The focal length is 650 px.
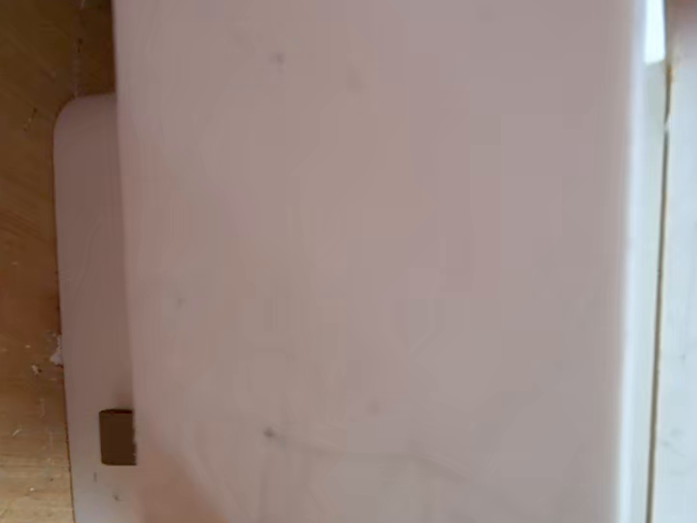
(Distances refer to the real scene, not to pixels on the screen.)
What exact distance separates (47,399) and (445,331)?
0.232 meters

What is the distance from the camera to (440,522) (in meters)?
0.085

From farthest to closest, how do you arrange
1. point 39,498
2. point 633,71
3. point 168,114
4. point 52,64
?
point 52,64, point 39,498, point 168,114, point 633,71

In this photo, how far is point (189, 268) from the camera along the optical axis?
9.8 centimetres

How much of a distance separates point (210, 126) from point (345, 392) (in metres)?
0.041

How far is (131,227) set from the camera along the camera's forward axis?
0.336ft

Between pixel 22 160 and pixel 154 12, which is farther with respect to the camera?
pixel 22 160

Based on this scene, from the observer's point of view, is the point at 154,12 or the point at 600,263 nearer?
the point at 600,263

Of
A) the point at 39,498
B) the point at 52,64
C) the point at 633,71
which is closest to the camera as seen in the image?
the point at 633,71

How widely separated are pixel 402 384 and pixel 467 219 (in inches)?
0.85

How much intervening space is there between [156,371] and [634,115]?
74 mm

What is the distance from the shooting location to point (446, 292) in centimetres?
8.4

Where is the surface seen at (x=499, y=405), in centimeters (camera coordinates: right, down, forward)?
(1.9, 1.7, 8.2)

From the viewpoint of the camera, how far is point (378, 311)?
0.087 m

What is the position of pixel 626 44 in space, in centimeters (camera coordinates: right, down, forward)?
(3.0, -2.1, 7.7)

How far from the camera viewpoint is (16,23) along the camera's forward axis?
0.860ft

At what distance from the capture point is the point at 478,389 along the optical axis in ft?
0.272

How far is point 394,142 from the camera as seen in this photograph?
8.5 cm

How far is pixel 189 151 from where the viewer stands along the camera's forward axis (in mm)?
97

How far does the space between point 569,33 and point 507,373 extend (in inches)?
1.45

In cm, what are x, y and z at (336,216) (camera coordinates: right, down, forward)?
(-0.2, -0.5, 8.9)

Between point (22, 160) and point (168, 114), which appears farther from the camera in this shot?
point (22, 160)

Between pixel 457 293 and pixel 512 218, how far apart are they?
0.011 metres
